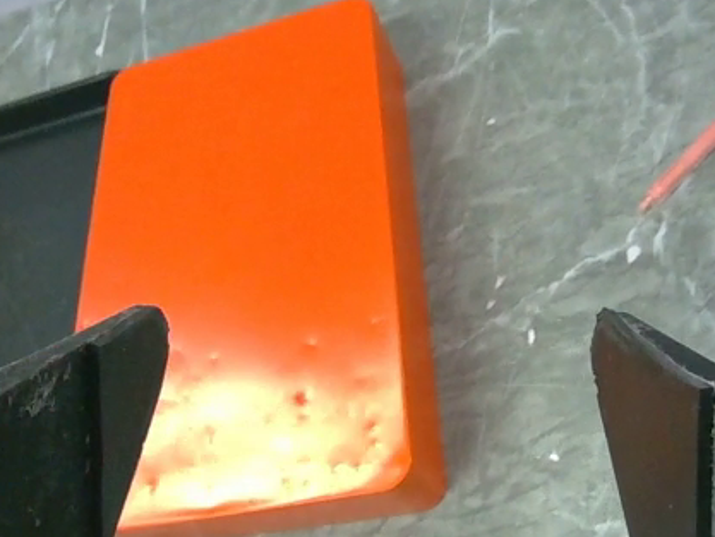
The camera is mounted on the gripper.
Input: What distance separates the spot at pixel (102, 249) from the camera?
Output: ~473 mm
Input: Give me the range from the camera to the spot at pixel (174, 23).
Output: ~652 mm
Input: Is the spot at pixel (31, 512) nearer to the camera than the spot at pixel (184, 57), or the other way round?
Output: The spot at pixel (31, 512)
